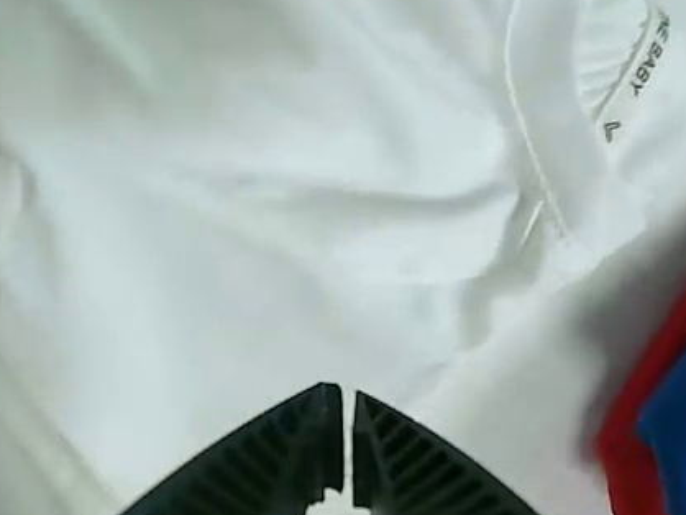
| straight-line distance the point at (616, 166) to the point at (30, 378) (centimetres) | 18 |
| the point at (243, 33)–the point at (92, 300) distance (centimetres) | 8 |
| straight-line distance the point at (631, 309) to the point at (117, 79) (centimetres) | 16 |
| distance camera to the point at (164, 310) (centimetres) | 21 |
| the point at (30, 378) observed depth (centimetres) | 21 |
